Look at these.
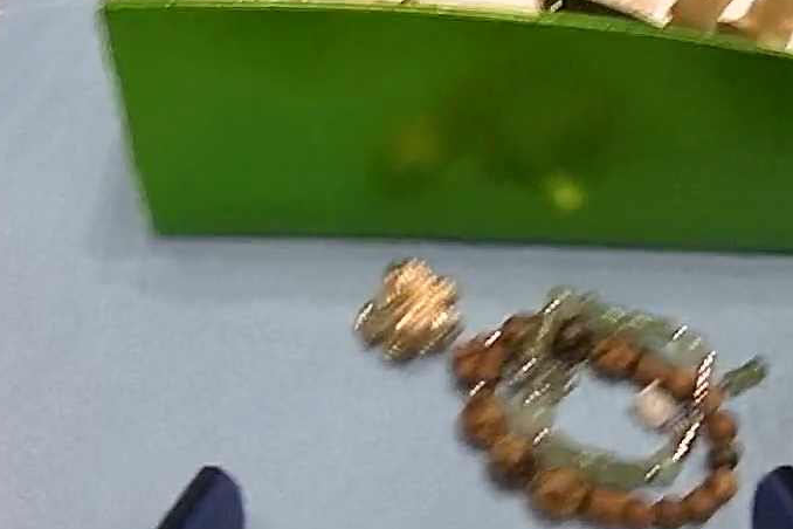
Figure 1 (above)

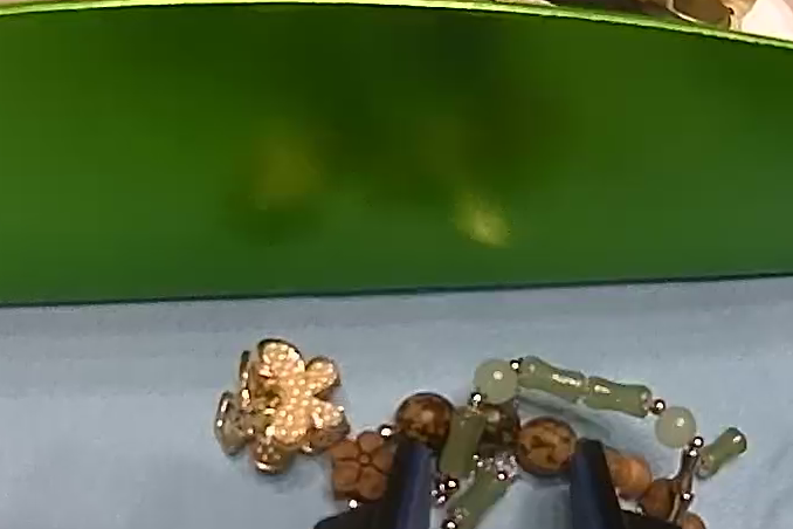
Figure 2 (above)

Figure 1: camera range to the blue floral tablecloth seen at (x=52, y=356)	6.0 inches.
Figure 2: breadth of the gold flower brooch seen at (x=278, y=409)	0.8 inches.
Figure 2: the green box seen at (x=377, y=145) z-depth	4.3 inches.
